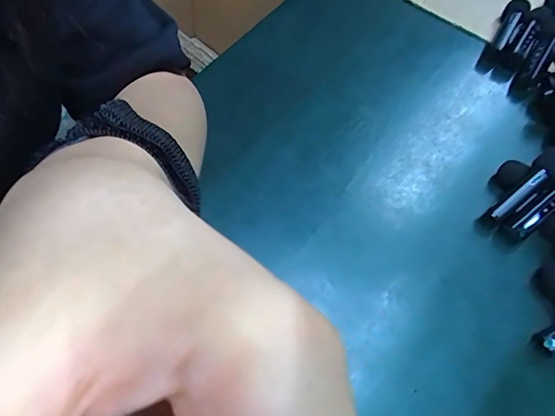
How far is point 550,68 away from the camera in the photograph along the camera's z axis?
1.306 ft

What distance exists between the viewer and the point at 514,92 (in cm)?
40.6

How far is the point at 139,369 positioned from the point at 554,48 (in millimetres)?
444

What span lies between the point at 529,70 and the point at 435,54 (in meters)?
0.076

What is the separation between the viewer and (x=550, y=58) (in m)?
0.402

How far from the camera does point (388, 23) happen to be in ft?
1.462

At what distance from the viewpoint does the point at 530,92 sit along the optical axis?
39.8cm

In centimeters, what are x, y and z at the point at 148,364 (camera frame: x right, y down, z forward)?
(-1.7, 2.1, 5.5)

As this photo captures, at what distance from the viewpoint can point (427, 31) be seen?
0.426 meters

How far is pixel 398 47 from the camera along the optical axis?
1.422ft

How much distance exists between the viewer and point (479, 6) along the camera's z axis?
44.8 cm

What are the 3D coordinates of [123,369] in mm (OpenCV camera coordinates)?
(-21, 22, 57)

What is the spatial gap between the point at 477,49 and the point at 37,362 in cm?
45.4

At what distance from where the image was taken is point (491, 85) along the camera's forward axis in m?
0.409

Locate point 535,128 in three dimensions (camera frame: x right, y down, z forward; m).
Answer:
(0.207, -0.065, 0.387)
